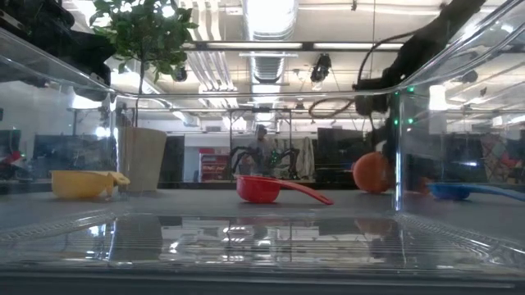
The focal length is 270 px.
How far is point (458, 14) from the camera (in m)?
0.459
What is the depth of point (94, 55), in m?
0.359
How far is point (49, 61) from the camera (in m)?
0.331
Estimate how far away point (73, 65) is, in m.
0.366
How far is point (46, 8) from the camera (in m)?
0.362
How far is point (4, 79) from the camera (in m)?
0.369
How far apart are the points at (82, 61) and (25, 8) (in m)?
0.098
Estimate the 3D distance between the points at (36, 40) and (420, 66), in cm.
57.9
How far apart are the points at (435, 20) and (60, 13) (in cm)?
60.7
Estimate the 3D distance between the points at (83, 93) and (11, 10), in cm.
12.6
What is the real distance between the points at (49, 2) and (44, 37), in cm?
7.8
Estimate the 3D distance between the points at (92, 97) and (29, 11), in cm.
12.9
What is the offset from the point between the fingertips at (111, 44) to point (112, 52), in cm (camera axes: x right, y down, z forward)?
0.0, 0.8, 0.4
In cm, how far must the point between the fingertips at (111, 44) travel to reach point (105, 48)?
1.2
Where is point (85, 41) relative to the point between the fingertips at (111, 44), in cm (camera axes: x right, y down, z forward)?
-2.5, 0.1, -1.3
